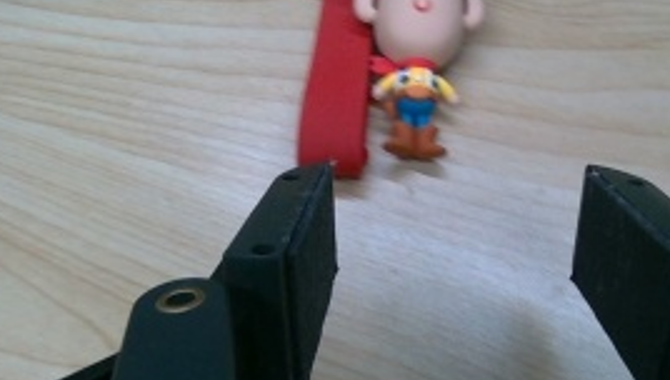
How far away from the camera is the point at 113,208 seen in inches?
5.80

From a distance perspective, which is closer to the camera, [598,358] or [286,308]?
[286,308]

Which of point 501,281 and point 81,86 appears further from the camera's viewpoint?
point 81,86

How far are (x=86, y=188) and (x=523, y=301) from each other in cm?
11.5

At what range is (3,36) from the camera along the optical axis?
0.607ft

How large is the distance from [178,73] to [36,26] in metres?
0.054

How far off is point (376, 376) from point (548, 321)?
0.132ft

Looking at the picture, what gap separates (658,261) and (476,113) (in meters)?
0.086

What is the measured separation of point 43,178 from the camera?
0.508 ft

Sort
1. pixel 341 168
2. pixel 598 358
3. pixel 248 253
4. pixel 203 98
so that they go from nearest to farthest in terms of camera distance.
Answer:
pixel 248 253
pixel 598 358
pixel 341 168
pixel 203 98

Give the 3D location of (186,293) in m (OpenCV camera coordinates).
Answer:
(-0.018, 0.013, 0.071)

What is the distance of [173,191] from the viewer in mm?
148

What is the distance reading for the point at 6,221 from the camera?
150 millimetres

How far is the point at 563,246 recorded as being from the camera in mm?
125

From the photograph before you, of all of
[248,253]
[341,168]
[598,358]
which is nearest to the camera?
[248,253]

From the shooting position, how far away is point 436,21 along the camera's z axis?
140 mm

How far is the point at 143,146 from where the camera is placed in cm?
15.6

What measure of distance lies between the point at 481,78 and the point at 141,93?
0.324 ft

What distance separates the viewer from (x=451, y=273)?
4.96 inches

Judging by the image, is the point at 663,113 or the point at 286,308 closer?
the point at 286,308

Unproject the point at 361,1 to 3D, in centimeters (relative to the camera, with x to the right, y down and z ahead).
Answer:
(0.8, -5.2, 15.1)

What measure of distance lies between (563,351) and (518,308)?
0.52 inches

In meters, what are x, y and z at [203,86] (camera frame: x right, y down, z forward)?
(-0.037, -0.030, 0.165)
